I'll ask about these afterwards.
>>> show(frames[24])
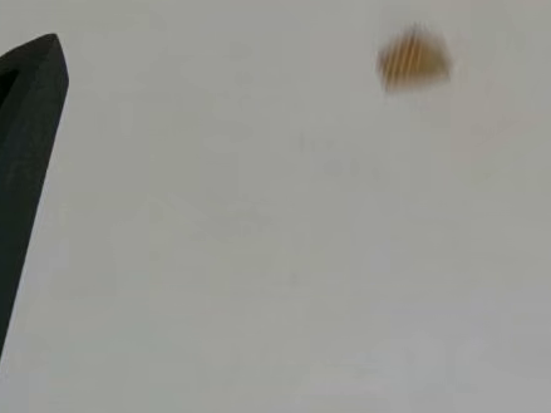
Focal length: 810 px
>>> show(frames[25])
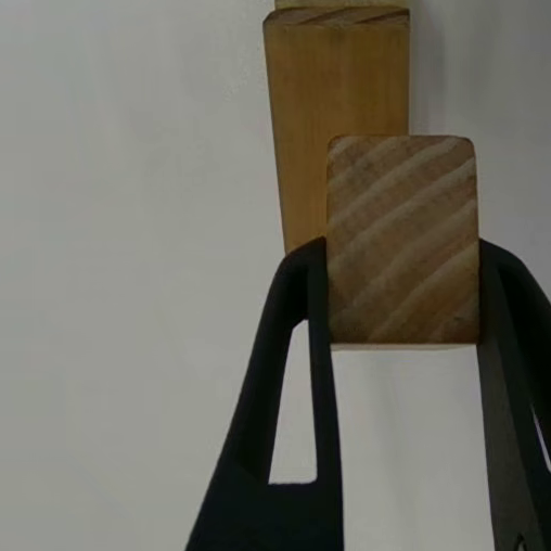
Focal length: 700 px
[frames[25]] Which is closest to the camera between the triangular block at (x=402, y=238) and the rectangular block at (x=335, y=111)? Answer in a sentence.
The triangular block is in front.

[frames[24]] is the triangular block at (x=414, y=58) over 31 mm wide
Yes

